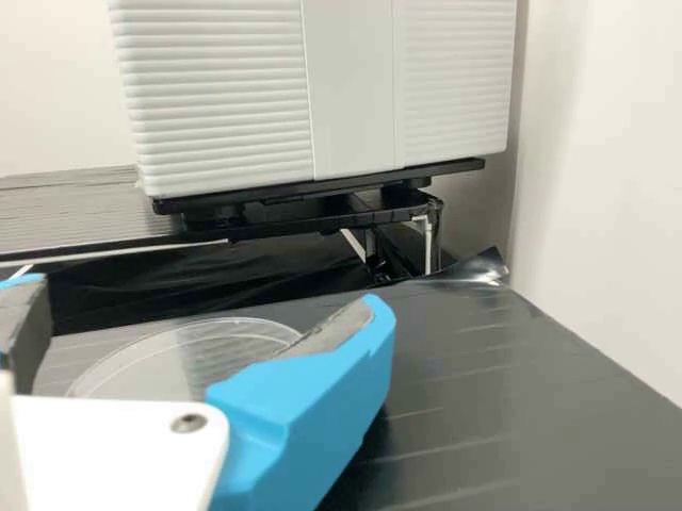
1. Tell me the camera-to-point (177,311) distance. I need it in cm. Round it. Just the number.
66
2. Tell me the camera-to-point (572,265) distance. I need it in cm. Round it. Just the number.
44
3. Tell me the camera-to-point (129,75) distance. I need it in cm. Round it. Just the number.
32
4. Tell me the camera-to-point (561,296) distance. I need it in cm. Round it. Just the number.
46
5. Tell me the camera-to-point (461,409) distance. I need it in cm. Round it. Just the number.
17
